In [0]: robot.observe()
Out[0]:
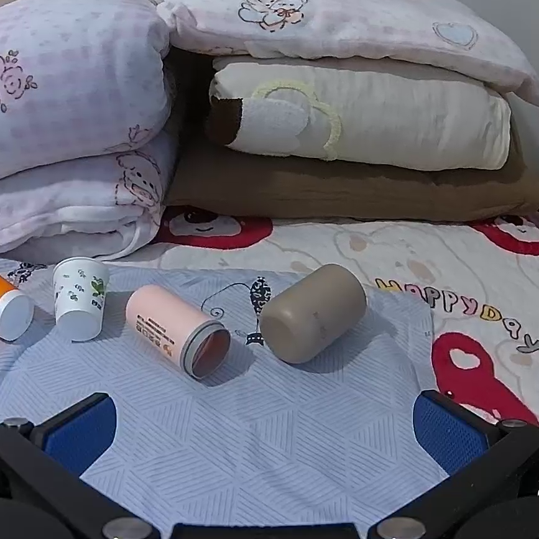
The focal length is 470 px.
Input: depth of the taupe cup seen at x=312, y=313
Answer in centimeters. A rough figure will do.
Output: 47
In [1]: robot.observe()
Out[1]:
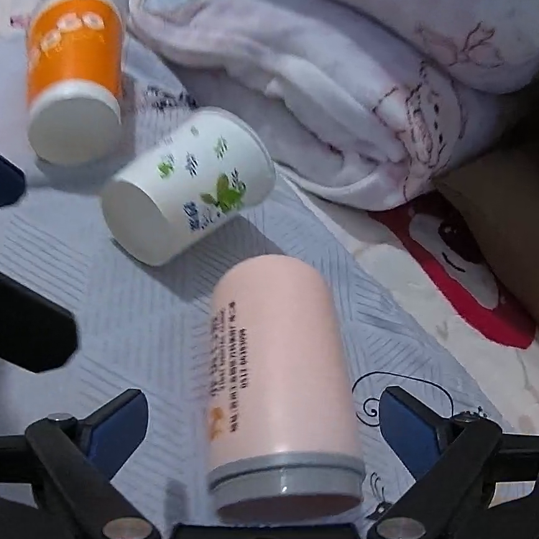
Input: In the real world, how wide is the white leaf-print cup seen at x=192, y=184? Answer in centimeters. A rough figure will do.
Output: 6
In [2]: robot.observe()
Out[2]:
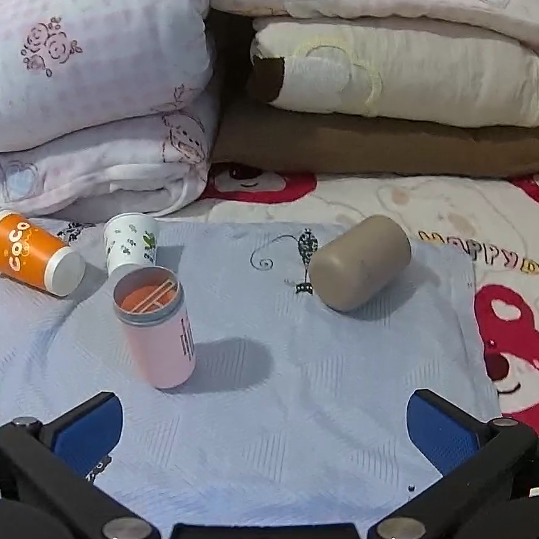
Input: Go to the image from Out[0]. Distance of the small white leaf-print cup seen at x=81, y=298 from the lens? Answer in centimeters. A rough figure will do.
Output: 49
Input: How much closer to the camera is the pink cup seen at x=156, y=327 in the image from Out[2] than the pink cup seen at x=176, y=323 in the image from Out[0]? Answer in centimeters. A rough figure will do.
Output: 9
